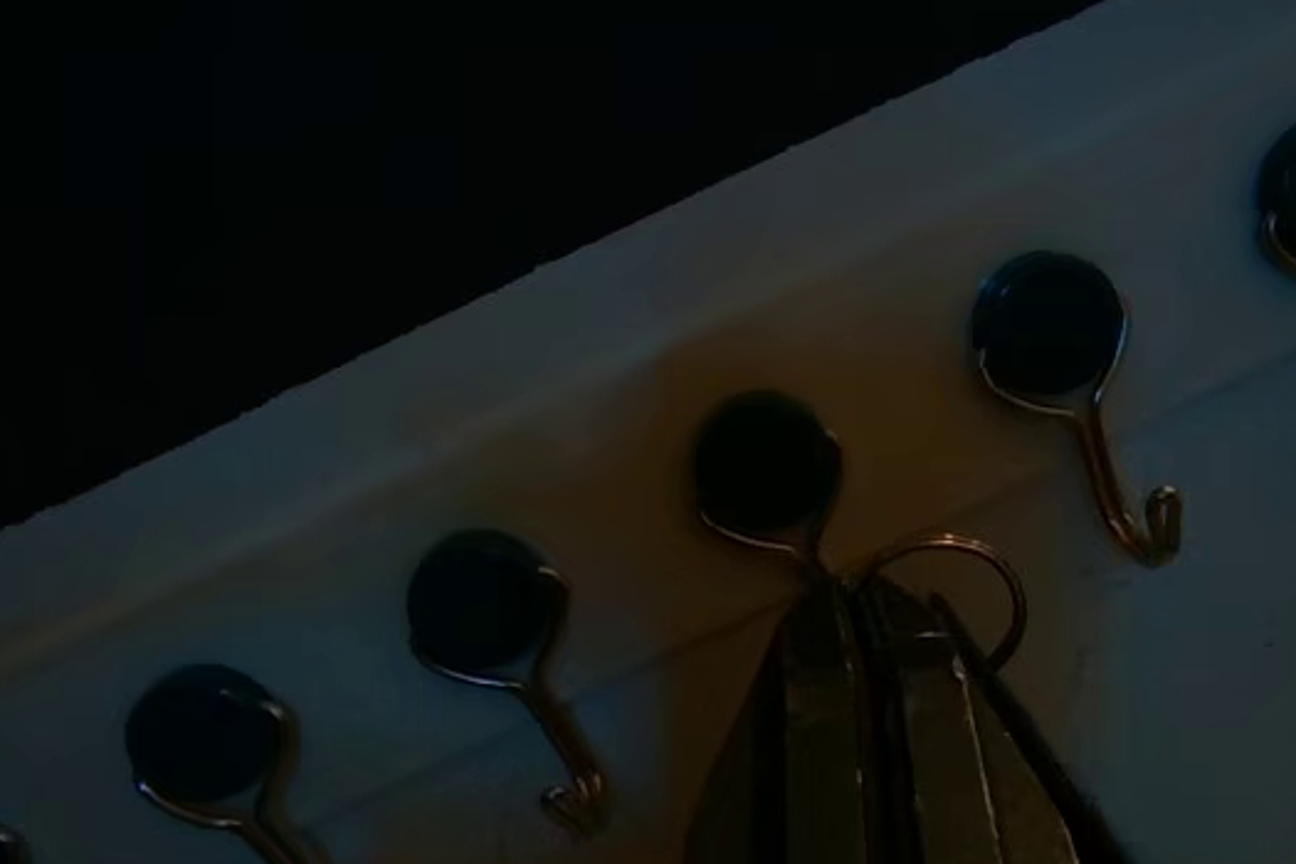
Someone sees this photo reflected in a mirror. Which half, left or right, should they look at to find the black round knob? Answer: Right.
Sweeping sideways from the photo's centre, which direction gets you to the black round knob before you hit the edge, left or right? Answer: Left.
